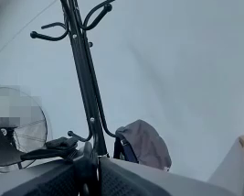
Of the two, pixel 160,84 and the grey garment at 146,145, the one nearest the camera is the grey garment at 146,145.
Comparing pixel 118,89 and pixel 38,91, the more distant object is pixel 38,91.
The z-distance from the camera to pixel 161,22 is 85.4 centimetres.
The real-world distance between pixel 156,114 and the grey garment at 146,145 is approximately 52.7 centimetres.
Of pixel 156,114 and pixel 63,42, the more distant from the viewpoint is pixel 63,42.
